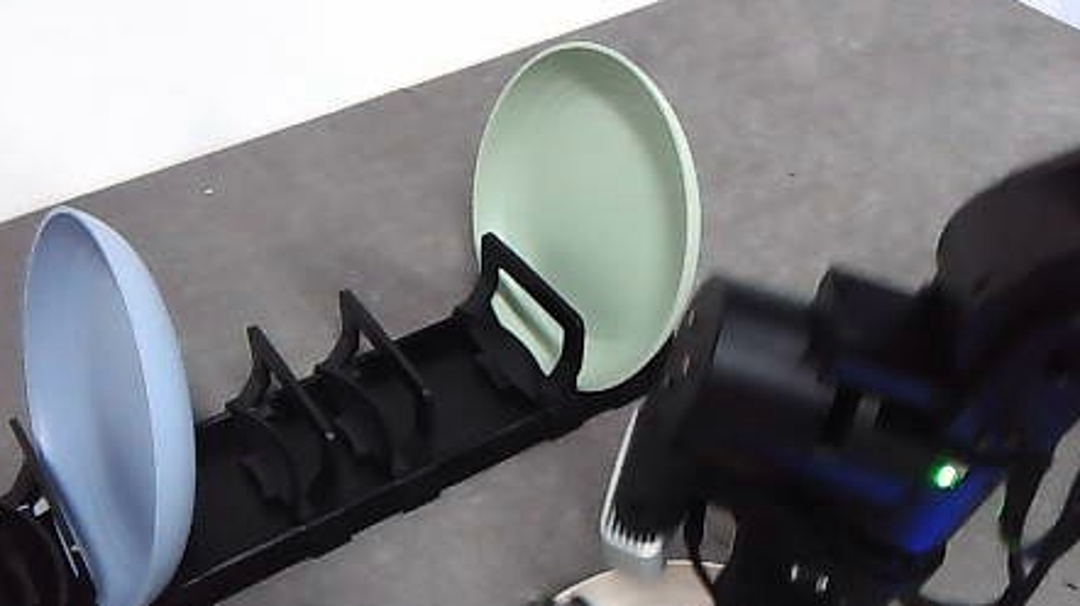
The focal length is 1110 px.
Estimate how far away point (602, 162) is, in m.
0.650
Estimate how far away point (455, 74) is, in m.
0.960
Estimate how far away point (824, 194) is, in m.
0.832
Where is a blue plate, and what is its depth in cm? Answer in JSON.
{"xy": [103, 357], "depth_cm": 56.8}
